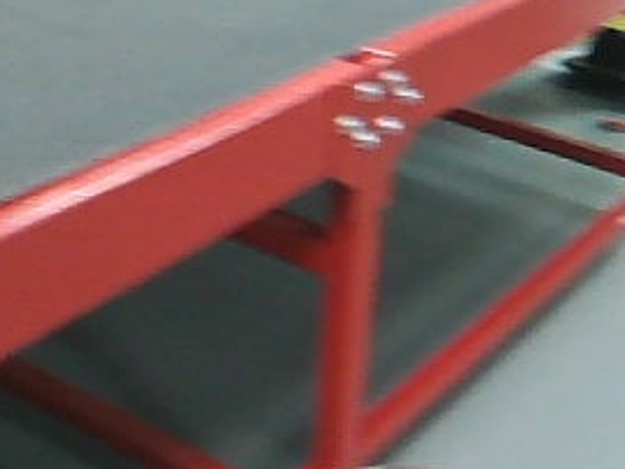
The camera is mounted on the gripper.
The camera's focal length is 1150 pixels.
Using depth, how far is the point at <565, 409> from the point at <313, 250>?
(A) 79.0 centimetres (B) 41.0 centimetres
A
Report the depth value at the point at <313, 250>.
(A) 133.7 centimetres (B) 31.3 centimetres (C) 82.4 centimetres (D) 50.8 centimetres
A
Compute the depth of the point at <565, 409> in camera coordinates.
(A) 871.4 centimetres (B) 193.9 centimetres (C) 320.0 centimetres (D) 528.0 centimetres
B
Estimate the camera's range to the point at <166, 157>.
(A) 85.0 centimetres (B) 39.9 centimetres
A
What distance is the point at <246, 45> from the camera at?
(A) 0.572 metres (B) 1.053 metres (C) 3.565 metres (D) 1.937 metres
B
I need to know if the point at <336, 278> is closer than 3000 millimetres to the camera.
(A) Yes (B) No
A
